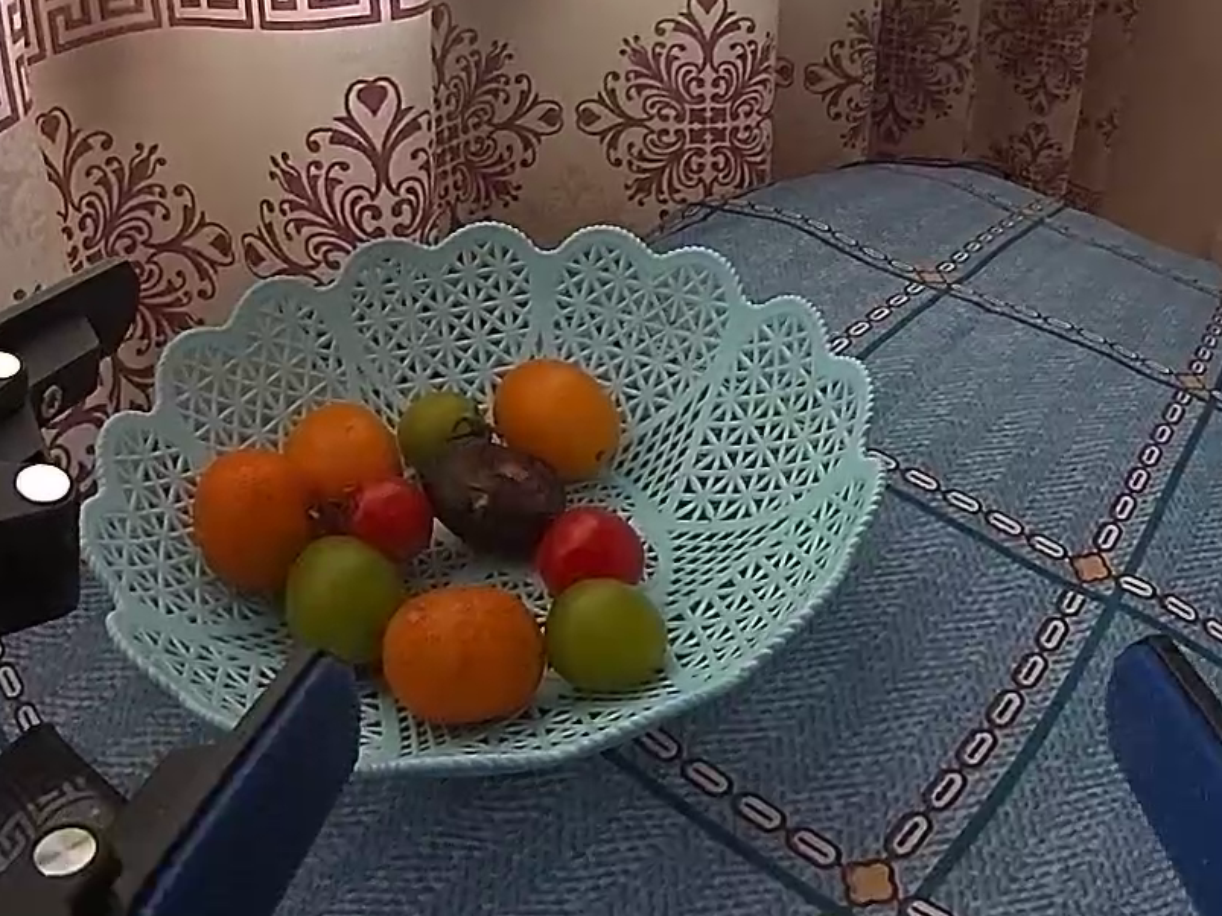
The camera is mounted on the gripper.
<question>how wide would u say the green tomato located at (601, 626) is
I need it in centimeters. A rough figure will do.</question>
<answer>3 centimeters wide.</answer>
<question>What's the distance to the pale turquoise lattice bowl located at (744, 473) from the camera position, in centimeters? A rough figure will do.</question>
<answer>I'd say 28 centimeters.</answer>
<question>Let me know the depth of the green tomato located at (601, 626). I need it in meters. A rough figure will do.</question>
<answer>Somewhere near 0.22 meters.</answer>
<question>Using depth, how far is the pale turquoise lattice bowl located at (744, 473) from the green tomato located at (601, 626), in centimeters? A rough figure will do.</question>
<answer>approx 8 centimeters</answer>
